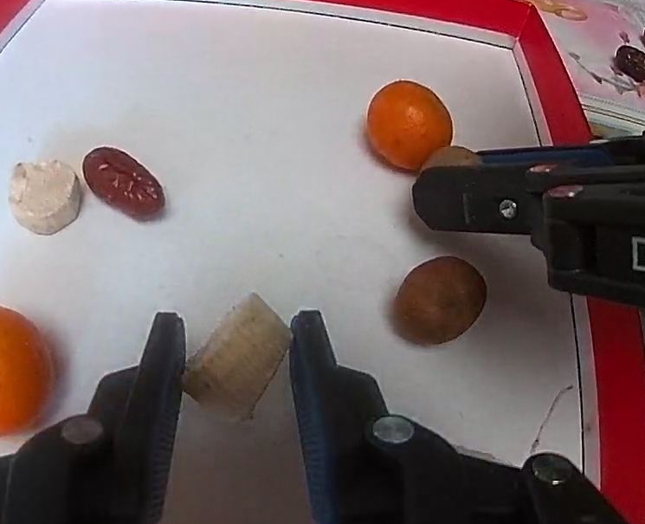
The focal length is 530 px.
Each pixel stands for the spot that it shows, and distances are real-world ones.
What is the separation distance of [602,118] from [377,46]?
132mm

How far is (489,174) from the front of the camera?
0.13 m

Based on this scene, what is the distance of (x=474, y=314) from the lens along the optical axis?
0.471 ft

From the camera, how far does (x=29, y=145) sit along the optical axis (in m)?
0.18

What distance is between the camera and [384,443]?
0.258ft

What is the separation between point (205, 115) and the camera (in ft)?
0.64

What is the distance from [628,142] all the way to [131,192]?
0.512 ft

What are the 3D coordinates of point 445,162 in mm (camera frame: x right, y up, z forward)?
(39, 30, 160)

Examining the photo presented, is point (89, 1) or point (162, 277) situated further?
point (89, 1)

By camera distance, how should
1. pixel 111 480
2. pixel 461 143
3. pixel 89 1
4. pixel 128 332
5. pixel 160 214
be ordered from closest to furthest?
pixel 111 480, pixel 128 332, pixel 160 214, pixel 461 143, pixel 89 1

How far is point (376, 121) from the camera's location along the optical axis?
0.18 m

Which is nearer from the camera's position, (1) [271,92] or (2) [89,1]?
(1) [271,92]

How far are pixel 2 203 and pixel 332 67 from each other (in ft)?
0.48

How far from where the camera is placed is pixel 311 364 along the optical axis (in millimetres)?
100

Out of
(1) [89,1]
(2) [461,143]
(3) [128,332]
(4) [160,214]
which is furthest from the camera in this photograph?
(1) [89,1]

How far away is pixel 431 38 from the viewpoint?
0.24 m

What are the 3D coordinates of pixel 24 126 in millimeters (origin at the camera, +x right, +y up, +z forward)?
(-117, 52, 181)

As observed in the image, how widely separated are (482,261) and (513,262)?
0.01 metres

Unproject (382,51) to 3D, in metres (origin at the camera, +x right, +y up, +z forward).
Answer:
(0.030, 0.095, 0.230)

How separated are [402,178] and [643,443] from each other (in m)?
0.12

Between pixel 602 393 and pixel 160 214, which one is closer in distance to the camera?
pixel 602 393

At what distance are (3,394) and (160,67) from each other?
0.503 feet

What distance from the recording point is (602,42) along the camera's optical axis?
0.30 metres
